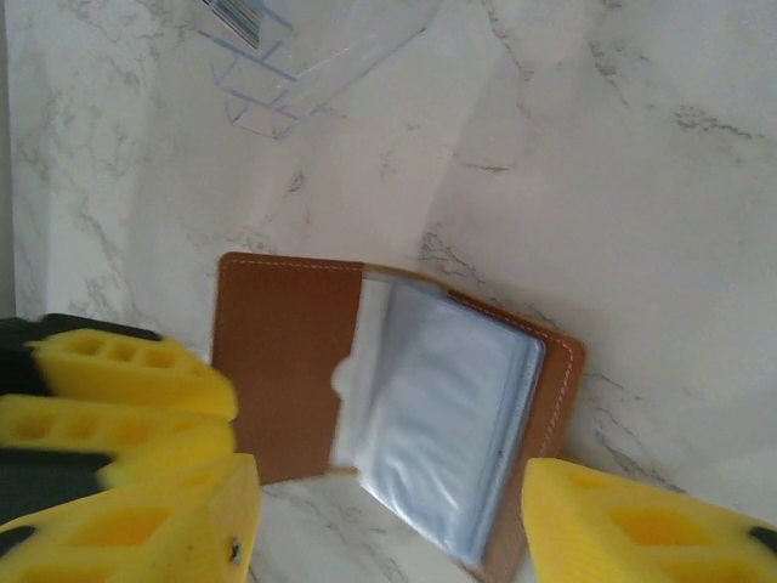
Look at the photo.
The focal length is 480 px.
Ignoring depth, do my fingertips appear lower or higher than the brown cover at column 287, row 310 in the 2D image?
The fingertips are lower in the 2D image.
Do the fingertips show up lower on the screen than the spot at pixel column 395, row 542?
No.
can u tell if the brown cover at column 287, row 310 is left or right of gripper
Hmm, left.
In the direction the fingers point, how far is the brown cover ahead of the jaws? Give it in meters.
It's 0.098 meters.
